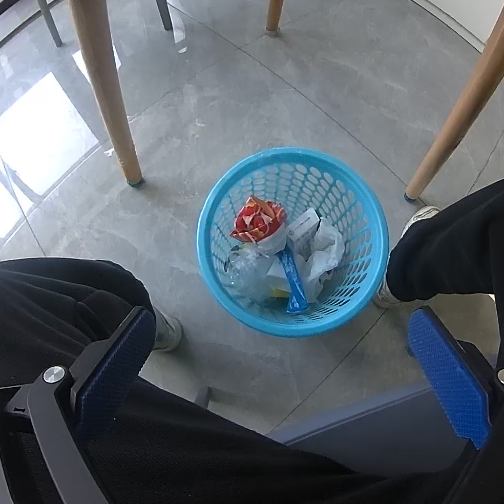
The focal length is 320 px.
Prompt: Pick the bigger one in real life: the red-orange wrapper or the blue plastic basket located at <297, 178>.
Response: blue plastic basket

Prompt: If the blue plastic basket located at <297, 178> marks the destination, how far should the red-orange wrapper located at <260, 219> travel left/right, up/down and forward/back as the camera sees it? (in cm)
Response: right by 6.1, up by 7.0 and forward by 0.3

